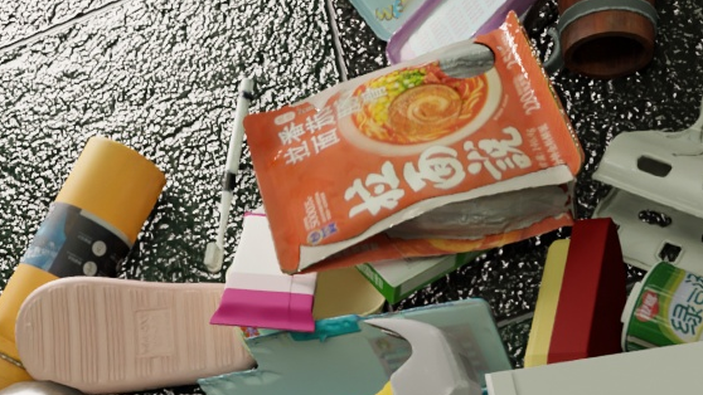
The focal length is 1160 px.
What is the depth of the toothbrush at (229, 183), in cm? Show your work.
Opposite edges: (249, 74), (210, 273)
Physical size parallel to the image plane ≈ 17.4 cm
Size in pixels = √((249 - 210)² + (273 - 74)²) = 203 px
Depth = focal length · physical size / size in pixels = 1160 · 17.4 / 203 = 99.4 cm
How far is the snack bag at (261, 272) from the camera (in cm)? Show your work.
Opposite edges: (261, 210), (261, 328)
Physical size parallel to the image plane ≈ 8.6 cm
Size in pixels = 328 - 210 = 118 px
Depth = focal length · physical size / size in pixels = 1160 · 8.6 / 118 = 84.5 cm
